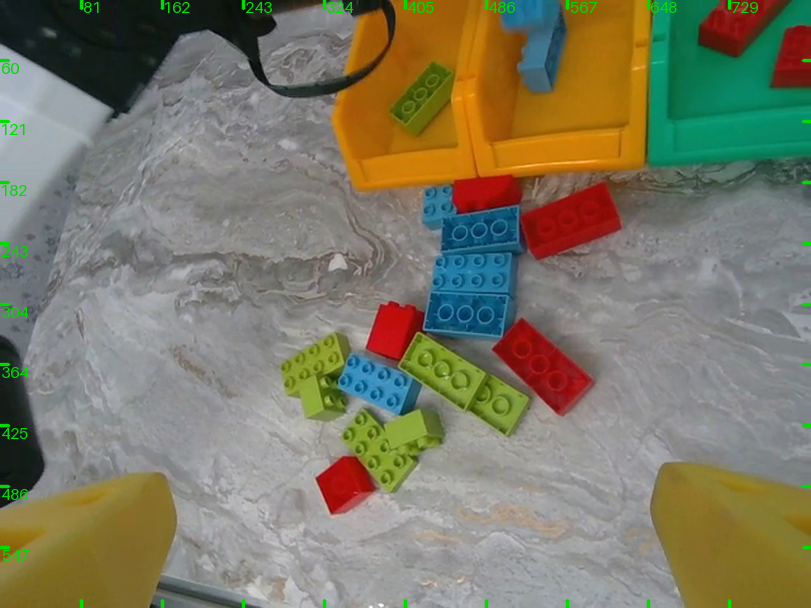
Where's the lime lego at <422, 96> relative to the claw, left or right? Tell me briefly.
Right.
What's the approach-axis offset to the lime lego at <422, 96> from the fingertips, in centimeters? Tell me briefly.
Looks like 42.7cm.
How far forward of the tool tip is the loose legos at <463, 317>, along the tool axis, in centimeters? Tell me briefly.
26.6cm more.
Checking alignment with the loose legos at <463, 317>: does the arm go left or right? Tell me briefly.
Right for the loose legos at <463, 317>.
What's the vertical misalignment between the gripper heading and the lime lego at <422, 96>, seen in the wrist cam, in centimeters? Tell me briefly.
You need 5.1cm up.
